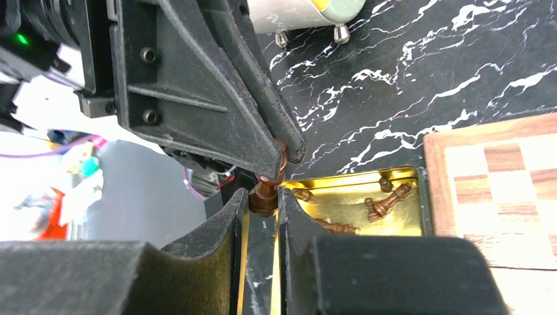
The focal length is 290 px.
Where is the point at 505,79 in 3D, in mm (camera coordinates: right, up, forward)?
(260, 94, 324)

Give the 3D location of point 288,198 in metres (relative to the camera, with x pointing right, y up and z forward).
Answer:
(0.004, -0.017, 0.125)

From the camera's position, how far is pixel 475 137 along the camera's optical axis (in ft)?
0.978

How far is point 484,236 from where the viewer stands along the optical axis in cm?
26.5

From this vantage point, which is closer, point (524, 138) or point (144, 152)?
point (524, 138)

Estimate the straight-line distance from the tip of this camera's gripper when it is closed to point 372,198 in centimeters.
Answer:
23.9

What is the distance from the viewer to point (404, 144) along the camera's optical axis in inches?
14.11

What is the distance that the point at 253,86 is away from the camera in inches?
5.34

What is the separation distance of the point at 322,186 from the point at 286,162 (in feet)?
0.886

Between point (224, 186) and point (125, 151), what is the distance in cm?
37.3

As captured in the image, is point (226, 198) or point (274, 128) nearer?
point (274, 128)

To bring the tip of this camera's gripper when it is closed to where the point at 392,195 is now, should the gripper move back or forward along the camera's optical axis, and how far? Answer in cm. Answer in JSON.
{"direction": "forward", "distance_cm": 18.2}

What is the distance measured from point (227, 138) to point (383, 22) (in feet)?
1.357

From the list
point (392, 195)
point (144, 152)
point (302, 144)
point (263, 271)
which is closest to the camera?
point (302, 144)

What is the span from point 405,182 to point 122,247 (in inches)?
13.49

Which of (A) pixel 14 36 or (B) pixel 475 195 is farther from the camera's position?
(B) pixel 475 195

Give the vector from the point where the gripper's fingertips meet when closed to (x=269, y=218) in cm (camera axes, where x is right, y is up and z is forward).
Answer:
(-0.6, -7.0, 27.7)

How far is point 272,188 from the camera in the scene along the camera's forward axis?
0.139m

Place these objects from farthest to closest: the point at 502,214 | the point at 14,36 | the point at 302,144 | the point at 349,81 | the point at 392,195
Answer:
the point at 349,81 → the point at 392,195 → the point at 502,214 → the point at 14,36 → the point at 302,144

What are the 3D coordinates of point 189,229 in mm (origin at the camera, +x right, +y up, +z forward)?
(-159, -122, 504)

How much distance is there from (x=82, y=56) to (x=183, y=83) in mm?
51

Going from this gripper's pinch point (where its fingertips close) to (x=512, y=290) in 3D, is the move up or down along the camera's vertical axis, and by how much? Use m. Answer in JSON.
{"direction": "down", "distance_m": 0.094}

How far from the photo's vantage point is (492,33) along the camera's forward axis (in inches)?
13.68

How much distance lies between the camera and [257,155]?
12.4cm

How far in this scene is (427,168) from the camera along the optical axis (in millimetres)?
312

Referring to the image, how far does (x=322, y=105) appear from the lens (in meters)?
0.445

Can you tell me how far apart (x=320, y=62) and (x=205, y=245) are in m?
0.453
